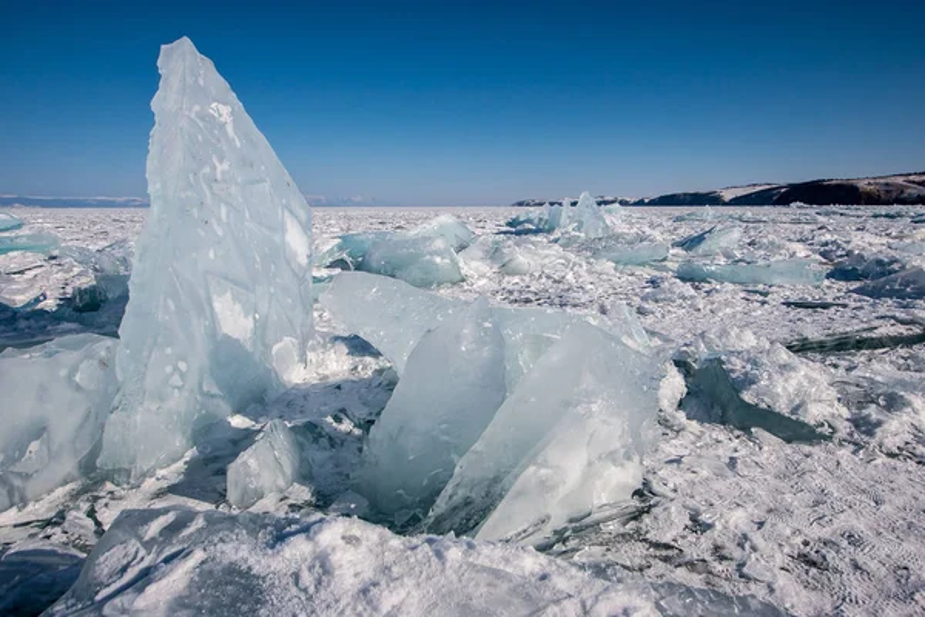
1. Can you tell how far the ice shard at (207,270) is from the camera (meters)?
1.93 m
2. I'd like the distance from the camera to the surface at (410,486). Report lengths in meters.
1.51 m
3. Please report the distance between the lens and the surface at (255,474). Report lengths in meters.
1.55 m
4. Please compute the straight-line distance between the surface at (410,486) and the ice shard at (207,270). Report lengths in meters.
0.99 m
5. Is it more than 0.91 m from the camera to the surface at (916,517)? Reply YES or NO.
YES
